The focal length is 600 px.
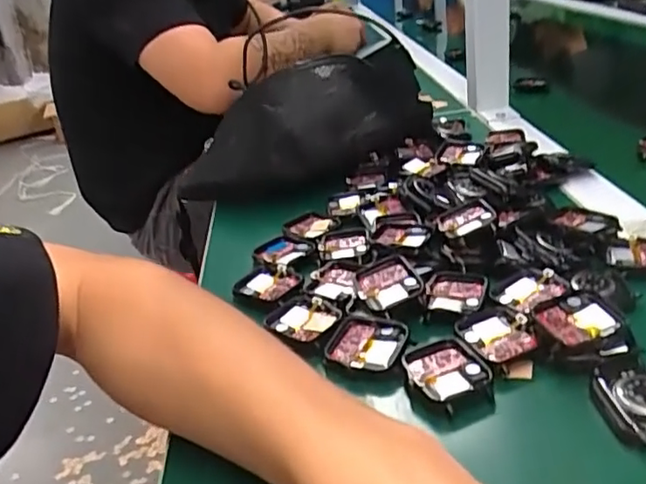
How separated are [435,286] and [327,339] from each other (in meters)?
0.078

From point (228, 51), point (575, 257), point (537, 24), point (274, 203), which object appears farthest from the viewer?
point (537, 24)

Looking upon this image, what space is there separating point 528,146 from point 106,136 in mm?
856

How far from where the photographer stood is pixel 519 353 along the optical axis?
1.006 ft

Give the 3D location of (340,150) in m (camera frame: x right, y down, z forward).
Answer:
(0.015, -0.078, 0.512)

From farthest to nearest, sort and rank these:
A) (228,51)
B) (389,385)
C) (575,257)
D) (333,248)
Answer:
(228,51), (333,248), (575,257), (389,385)

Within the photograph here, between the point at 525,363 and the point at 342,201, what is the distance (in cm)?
24.2

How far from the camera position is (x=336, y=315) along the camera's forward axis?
0.363 m

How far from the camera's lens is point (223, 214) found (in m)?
0.611

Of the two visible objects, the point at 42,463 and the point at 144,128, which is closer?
the point at 144,128

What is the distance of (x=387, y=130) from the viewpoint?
55.1 centimetres

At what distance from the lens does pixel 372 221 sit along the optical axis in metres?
0.462

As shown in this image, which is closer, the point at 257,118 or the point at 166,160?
the point at 257,118

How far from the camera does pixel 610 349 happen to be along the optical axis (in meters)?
0.292

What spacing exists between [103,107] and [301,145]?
0.715 m

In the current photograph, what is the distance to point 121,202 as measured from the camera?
3.938 feet

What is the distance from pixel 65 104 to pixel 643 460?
1.155 m

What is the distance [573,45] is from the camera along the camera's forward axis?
1898 millimetres

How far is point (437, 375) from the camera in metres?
0.305

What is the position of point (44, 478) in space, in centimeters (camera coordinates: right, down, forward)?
(-59.2, 50.6, 131.3)

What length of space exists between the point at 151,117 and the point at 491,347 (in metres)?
0.836

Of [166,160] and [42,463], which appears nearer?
[166,160]

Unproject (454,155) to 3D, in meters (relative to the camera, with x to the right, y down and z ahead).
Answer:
(0.119, -0.078, 0.537)
